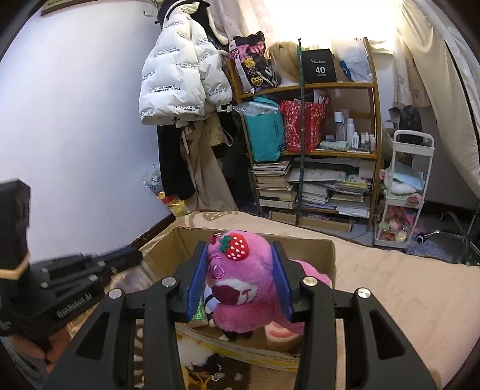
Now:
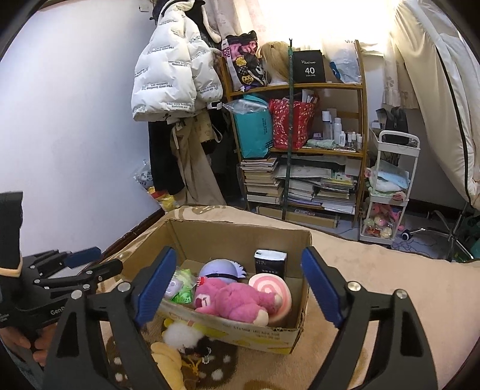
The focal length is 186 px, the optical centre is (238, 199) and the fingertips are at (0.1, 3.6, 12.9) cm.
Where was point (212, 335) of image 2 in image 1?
[223, 353]
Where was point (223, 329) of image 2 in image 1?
[235, 351]
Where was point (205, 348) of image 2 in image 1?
[215, 365]
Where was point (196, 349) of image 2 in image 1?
[205, 367]
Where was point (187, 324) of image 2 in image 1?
[196, 342]
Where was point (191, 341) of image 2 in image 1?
[200, 359]
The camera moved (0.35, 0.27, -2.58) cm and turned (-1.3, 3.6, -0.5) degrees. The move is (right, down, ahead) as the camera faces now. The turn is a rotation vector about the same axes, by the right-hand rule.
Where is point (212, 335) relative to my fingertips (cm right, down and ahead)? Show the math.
Same point in image 1: (223, 353)
Lens distortion: too large to triangulate
Estimated depth ≈ 19.7 cm
Right of the camera ≈ -3.5 cm
Down from the camera ≈ 18.2 cm
From the fingertips = (right, down, depth) − fingertips = (-3.5, 18.2, 19.7) − (0.1, 3.6, 12.9) = (-3.6, 14.6, 6.8) cm
Would closing now pinch that exact spot? no
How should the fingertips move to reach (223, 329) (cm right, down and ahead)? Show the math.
Same point in image 1: (235, 351)
Lens distortion: too large to triangulate
Estimated depth ≈ 16.2 cm
Right of the camera ≈ -1.6 cm
Down from the camera ≈ 13.9 cm
From the fingertips = (right, down, depth) − fingertips = (-1.6, 13.9, 16.2) − (0.1, 3.6, 12.9) = (-1.7, 10.3, 3.3) cm
Would closing now pinch that exact spot? no
